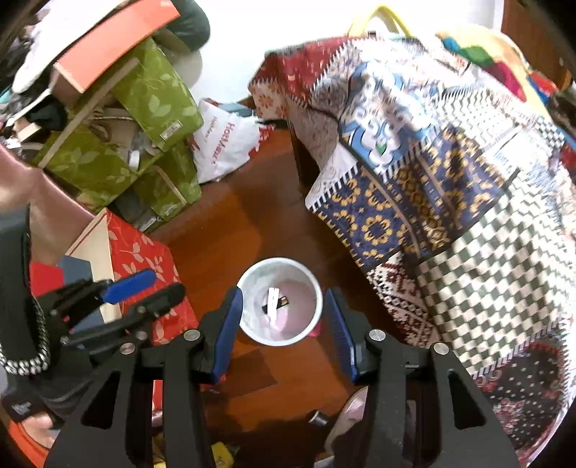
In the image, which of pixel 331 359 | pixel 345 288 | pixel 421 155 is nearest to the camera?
pixel 421 155

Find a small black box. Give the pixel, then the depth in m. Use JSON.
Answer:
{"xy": [284, 301], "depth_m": 0.601}

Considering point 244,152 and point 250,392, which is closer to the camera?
point 250,392

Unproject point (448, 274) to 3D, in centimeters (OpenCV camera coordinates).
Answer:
(19.5, 4.3, 20.4)

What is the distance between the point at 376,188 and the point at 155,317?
0.913 ft

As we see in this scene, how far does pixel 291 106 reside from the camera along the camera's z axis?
0.37 meters

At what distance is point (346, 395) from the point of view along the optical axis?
49.2 centimetres

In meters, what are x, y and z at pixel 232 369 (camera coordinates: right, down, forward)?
(-0.150, 0.400, 0.582)

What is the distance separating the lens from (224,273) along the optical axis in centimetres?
69.9

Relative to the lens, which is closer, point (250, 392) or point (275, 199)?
point (250, 392)

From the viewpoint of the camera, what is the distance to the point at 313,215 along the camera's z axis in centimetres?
71.4

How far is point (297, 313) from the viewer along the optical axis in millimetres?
582

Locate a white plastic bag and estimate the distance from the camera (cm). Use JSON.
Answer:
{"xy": [223, 143], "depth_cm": 73.9}

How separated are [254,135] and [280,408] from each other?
946mm

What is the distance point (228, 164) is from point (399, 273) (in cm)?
72.6

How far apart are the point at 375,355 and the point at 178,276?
755 mm

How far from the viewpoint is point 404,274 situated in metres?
0.28

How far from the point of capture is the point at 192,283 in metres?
0.71

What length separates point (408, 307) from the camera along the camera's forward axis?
275mm
